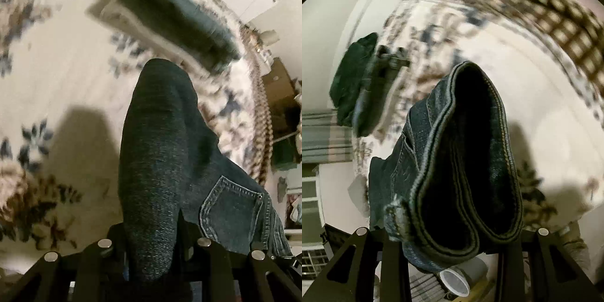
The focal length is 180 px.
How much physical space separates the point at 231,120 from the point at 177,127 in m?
0.41

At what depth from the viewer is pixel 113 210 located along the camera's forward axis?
26.7 cm

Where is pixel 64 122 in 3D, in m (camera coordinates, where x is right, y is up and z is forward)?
(-0.130, 0.044, 0.247)

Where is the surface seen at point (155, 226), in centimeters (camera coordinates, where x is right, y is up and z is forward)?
(0.2, -4.1, 9.1)

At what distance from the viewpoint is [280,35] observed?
4.050 ft

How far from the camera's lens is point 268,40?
1.33m

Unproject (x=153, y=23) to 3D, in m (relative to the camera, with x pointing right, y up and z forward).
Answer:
(0.005, 0.259, 0.297)

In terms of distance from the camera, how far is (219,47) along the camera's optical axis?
336 millimetres

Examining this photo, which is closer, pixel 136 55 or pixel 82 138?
pixel 82 138

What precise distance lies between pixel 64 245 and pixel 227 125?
18.54 inches

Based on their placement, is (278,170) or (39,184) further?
(278,170)

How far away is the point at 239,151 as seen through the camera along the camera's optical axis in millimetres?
473

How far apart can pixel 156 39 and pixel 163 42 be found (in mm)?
17

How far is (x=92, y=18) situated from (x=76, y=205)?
1.233 ft

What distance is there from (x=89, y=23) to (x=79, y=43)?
2.87 inches

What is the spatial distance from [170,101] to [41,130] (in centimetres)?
19.2

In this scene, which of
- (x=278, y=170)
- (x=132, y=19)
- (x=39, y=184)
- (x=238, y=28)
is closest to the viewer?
(x=39, y=184)

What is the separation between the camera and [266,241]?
0.21 m

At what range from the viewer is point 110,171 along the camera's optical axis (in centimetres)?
27.3

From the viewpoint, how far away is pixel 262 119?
2.011 feet

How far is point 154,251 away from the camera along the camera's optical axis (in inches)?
3.30

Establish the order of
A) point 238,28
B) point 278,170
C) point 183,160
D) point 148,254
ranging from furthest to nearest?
point 278,170 → point 238,28 → point 183,160 → point 148,254

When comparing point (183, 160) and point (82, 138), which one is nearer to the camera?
point (183, 160)
